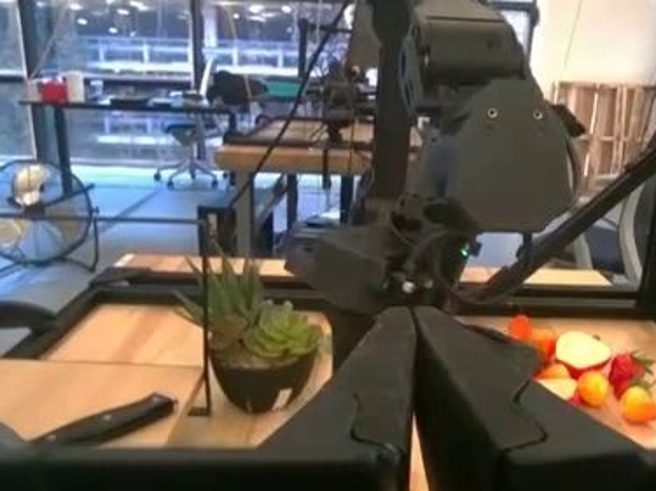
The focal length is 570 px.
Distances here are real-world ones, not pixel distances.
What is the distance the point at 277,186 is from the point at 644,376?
239.3 cm

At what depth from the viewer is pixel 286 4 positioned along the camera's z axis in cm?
408.6

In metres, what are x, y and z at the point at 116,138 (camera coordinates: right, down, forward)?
(-1.474, -0.749, 4.052)

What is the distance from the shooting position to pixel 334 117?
6.782ft

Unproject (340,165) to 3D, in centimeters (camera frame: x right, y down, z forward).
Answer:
(4.3, -26.5, 186.0)

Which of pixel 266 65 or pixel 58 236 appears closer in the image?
pixel 58 236

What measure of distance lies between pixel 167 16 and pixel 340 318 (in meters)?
4.29

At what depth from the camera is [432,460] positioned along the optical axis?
8.6 cm

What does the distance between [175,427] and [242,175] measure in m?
1.71

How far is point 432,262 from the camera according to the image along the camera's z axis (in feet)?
1.12

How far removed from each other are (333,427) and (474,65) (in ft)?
1.06

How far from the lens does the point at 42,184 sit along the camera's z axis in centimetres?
312.6

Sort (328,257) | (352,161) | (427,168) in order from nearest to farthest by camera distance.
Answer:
1. (427,168)
2. (328,257)
3. (352,161)

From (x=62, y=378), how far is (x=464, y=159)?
39.4 cm

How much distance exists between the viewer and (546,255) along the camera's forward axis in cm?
69.6

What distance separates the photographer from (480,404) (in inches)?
2.62

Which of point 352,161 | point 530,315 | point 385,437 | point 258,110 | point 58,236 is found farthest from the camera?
point 258,110

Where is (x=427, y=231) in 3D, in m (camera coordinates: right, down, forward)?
(0.060, -0.009, 0.338)

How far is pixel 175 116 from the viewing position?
391.2cm

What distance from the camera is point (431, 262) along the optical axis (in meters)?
0.34

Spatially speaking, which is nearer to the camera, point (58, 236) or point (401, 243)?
point (401, 243)

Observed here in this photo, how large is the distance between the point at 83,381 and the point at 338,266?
0.27 meters

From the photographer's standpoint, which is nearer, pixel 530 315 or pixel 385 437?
pixel 385 437
